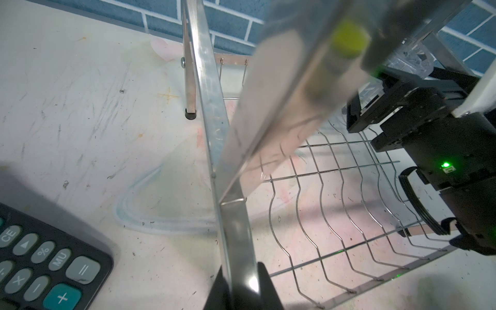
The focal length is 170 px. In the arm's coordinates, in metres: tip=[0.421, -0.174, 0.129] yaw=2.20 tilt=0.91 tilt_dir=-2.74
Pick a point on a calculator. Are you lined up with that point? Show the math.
Calculator: pixel (39, 263)
Going straight down, the gripper lands at: (240, 270)
Offset right in the picture ≈ -0.146 m
Offset up in the picture ≈ 0.001 m
Picture right, in the arm's axes = (cos(yaw), sin(yaw)) = (cos(2.20), sin(2.20)) = (-0.589, 0.808)
Picture up, in the arm's axes = (-sin(yaw), cos(yaw)) = (-0.808, -0.589)
Move = offset right × picture right + offset up × picture up = -0.146 × (-0.589, 0.808) + 0.001 × (-0.808, -0.589) = (0.085, -0.119) m
Target = tip + move = (0.421, -0.174) + (0.085, -0.119) = (0.506, -0.293) m
Length of the move = √(0.085² + (-0.119)²) = 0.146 m
Lined up (within 0.02 m)? 0.146 ≥ 0.02, so no
